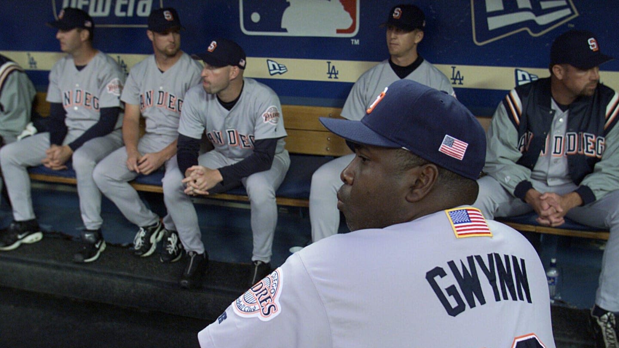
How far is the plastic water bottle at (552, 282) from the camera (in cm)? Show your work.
Edges: (550, 259), (557, 299)
True size ≈ 19.1 cm
Size in pixels = √((557 − 550)² + (299 − 259)²) = 41 px
Focal length ≈ 590 px
Distance = focal length × true size ÷ size in pixels = 590 × 19.1 ÷ 41 = 274.9 cm
